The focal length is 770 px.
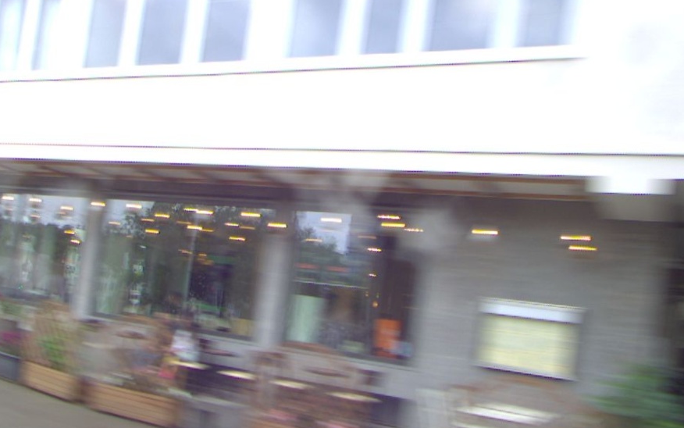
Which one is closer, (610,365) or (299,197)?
(610,365)

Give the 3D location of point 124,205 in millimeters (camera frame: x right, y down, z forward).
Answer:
(-4014, -160, 14071)

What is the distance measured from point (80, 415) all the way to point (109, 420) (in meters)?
0.37

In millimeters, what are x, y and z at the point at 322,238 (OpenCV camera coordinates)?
(-305, 364, 11837)

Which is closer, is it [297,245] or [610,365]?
[610,365]

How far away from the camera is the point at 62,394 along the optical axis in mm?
9365

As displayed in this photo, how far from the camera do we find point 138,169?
39.7ft

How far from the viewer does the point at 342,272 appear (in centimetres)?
1157

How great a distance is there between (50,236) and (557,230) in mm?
15155

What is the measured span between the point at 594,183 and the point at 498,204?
1716 millimetres

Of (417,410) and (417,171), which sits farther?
(417,410)

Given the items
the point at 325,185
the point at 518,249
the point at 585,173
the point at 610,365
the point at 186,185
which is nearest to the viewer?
the point at 585,173

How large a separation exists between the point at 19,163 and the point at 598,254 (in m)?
9.50

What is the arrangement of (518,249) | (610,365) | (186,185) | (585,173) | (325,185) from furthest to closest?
(186,185)
(325,185)
(518,249)
(610,365)
(585,173)

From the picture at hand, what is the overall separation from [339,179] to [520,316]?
3.04 metres

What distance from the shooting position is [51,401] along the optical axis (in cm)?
942

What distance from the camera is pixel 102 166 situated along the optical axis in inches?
489

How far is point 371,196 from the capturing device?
456 inches

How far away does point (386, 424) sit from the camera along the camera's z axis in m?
10.8

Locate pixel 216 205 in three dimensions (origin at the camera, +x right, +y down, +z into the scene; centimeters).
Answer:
(-207, -14, 1268)

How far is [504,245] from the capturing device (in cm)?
1063

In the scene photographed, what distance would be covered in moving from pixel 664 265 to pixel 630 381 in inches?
105

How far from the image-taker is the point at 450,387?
34.5 ft
